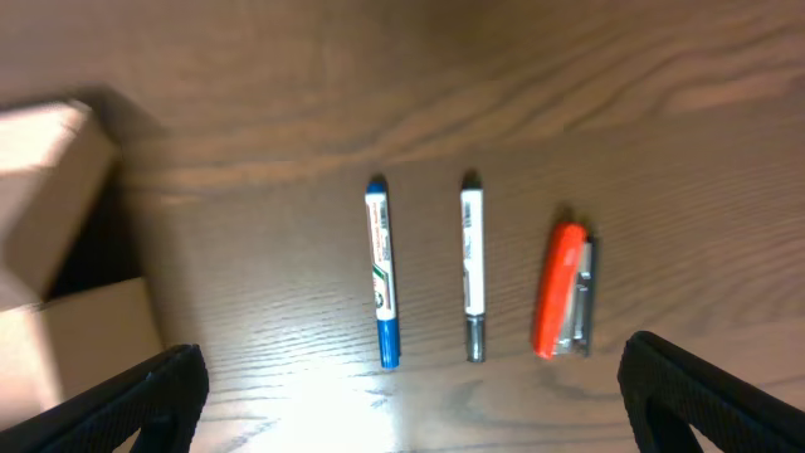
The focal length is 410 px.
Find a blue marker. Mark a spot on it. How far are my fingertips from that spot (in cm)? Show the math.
Where the fingertips would meet: pixel (398, 374), depth ~ 9.5 cm
Blue marker: pixel (375, 190), depth ~ 30.2 cm
Ahead = object depth - fingertip depth = 30.2 - 9.5 = 20.7 cm
Right of the fingertips ~ -1.7 cm
Down from the fingertips ~ -6.0 cm
Straight-line distance = sqrt(ahead**2 + right**2 + down**2) = sqrt(20.7**2 + (-1.7)**2 + (-6.0)**2) = 21.6 cm
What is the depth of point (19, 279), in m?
0.205
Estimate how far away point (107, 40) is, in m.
0.301
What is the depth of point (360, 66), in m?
0.307
